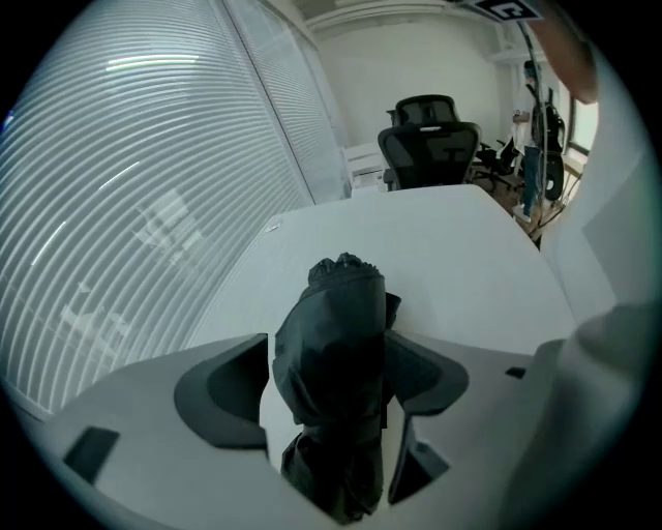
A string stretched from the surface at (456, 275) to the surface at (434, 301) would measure 5 centimetres.
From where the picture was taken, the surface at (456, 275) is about 17 centimetres away.
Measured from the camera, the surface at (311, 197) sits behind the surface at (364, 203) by 49 centimetres.
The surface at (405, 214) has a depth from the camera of 29 centimetres.
